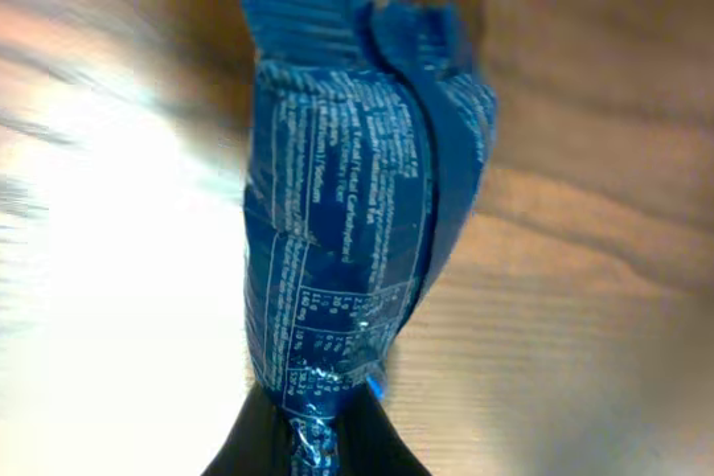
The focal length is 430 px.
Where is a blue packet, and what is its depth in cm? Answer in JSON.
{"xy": [374, 105], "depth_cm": 6.3}
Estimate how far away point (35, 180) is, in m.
0.10
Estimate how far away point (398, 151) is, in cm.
6.2
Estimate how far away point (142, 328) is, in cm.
12.7
